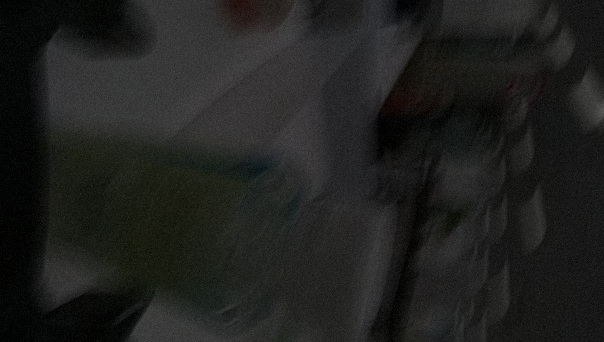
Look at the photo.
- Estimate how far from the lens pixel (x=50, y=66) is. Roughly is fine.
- 6 in
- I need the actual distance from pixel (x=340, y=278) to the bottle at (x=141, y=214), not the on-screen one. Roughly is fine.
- 2 in
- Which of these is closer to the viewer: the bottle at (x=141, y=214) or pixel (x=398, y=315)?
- the bottle at (x=141, y=214)
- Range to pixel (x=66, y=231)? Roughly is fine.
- 4 in
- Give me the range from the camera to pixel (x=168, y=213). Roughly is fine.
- 3 in
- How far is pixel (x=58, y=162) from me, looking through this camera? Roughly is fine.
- 4 in
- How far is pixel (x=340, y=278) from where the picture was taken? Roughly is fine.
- 3 in
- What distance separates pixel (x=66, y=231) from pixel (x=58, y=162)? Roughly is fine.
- 1 in
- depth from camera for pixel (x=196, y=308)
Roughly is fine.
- 3 in
